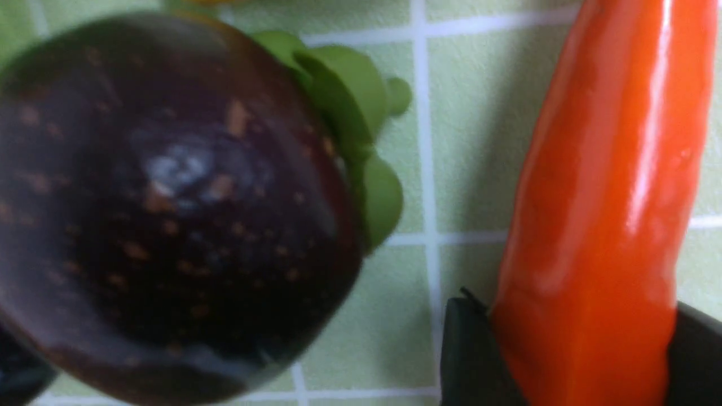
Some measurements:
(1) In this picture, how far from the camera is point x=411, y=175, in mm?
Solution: 119
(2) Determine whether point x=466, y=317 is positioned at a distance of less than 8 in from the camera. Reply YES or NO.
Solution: YES
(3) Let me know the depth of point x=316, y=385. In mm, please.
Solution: 146
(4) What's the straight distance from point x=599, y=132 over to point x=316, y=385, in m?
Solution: 0.10
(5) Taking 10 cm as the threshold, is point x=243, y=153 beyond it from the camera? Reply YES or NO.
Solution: NO
